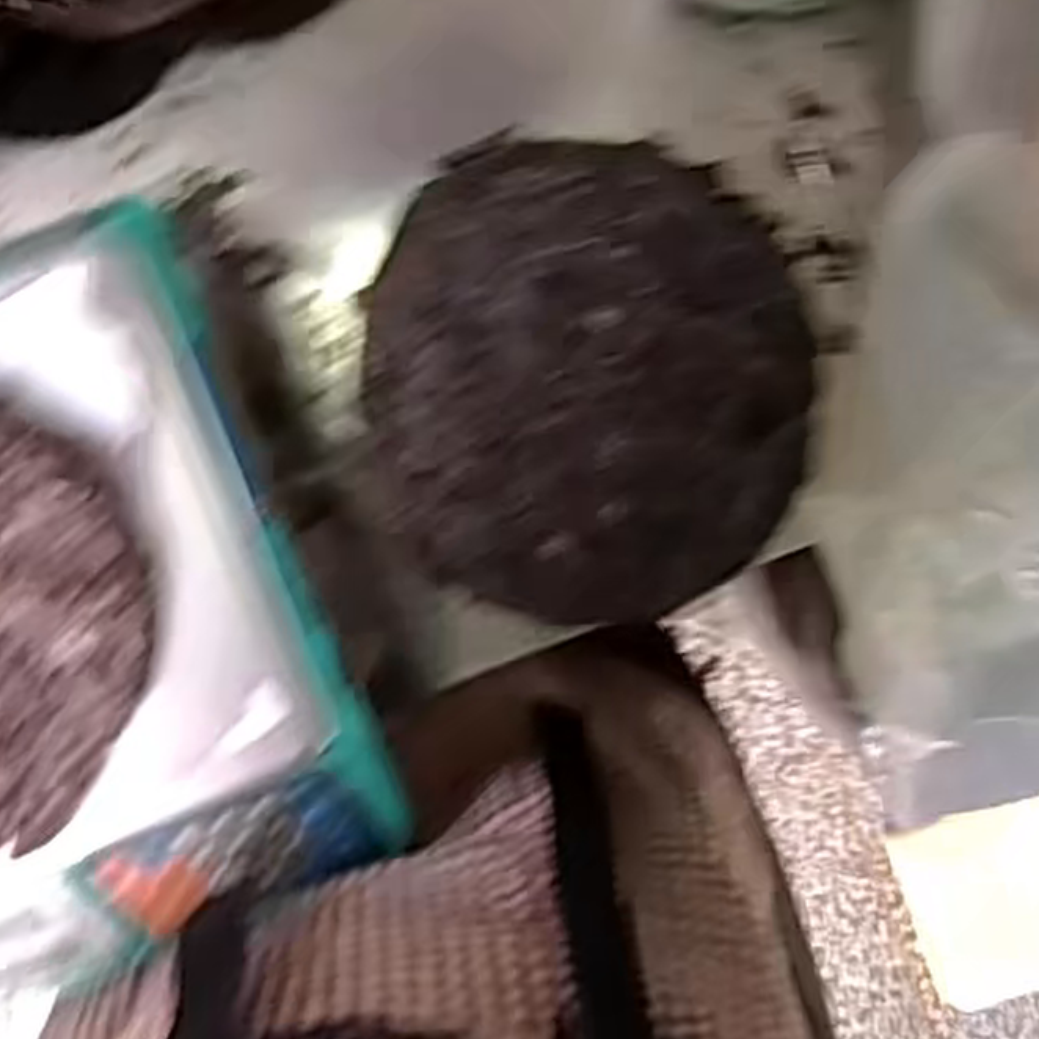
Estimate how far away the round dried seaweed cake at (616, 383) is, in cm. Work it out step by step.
Endpoints: (588, 139), (588, 628)
True size ≈ 21.1 cm
Size in the image = 628 − 139 = 489 px
Focal length ≈ 1220 px
Depth = focal length × true size / size in the image = 1220 × 21.1 / 489 = 52.6 cm
